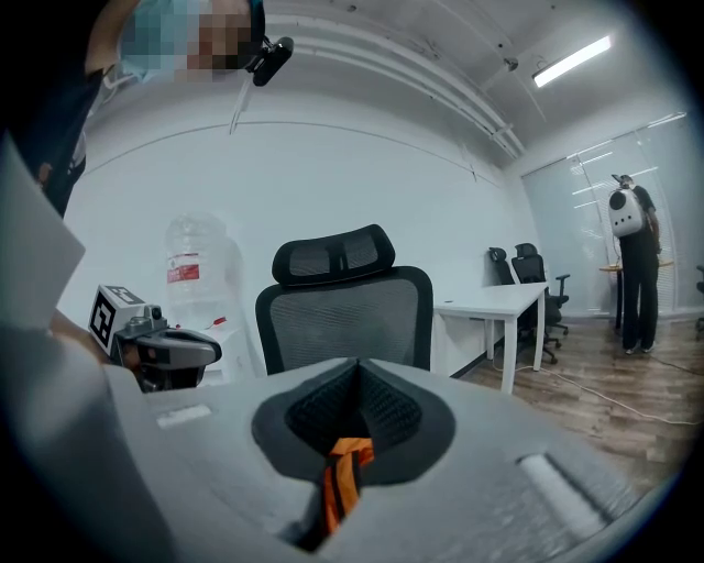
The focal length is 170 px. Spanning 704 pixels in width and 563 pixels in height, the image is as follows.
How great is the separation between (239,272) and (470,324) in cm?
184.1

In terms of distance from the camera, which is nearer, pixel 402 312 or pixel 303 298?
pixel 402 312

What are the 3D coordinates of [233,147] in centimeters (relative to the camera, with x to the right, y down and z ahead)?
(-76.7, -82.0, 75.6)

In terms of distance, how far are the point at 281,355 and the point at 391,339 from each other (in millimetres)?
337

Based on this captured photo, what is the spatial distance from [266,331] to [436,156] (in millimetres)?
2030

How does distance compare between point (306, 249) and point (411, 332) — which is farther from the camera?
point (306, 249)

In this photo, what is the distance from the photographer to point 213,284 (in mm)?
564

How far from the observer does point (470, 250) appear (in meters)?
1.422

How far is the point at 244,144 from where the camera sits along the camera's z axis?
78.3cm

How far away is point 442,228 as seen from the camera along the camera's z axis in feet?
4.256

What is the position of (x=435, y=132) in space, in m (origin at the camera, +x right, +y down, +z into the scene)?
(0.946, -1.709, 1.483)

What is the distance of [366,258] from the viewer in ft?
1.571

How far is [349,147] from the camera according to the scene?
104.3 centimetres

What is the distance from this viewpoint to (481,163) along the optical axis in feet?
5.952

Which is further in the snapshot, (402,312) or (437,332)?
(437,332)

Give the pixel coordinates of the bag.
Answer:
(342, 478)

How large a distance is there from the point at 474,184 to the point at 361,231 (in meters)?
2.066

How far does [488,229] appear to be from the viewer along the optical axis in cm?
161.2
